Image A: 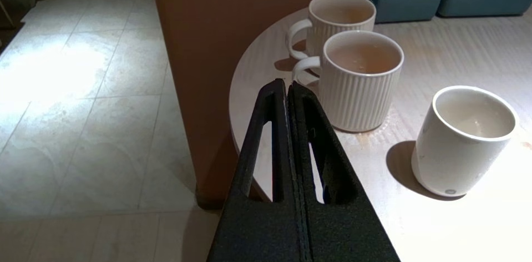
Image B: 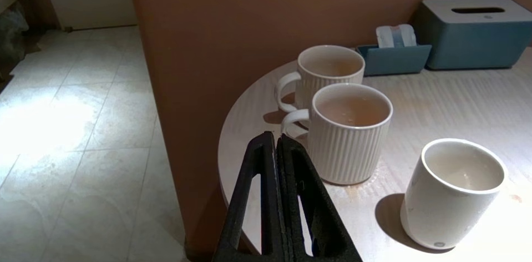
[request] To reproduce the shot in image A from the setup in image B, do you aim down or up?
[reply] down
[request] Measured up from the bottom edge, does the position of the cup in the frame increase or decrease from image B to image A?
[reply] increase
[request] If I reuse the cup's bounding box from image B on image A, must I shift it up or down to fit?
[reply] up
